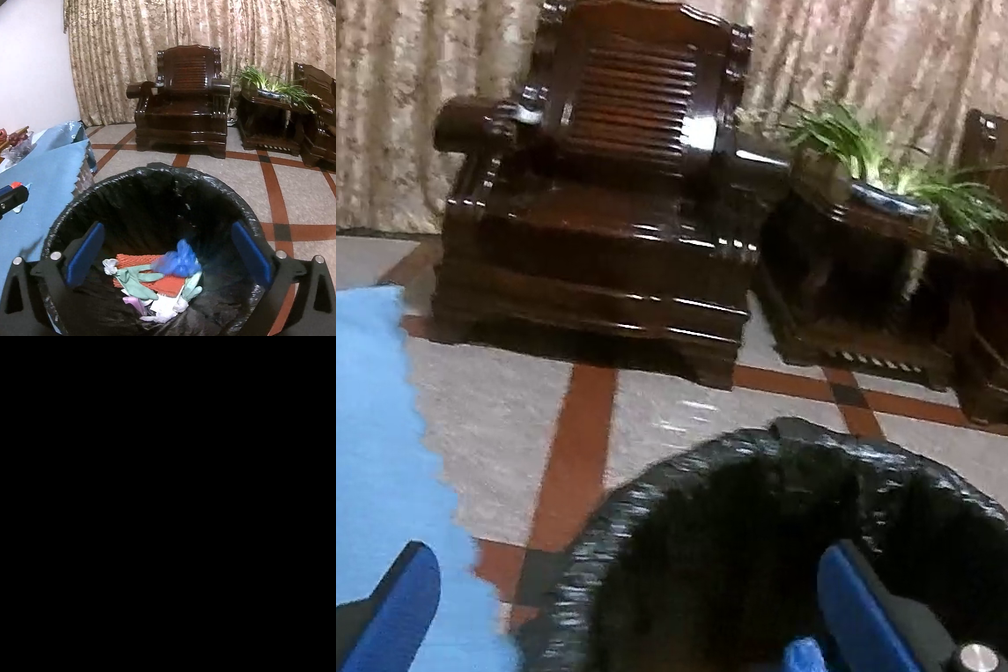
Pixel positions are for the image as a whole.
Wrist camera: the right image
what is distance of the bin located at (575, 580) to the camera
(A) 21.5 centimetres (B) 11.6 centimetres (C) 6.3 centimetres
A
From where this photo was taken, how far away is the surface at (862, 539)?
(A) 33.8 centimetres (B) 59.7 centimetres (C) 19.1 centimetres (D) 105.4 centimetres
A
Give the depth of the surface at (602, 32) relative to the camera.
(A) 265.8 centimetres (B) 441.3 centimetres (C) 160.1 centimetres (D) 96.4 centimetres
C
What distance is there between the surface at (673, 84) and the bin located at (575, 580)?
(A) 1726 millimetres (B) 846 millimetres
A
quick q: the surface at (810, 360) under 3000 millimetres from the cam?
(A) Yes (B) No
A
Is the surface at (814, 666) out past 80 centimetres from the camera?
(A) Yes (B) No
B
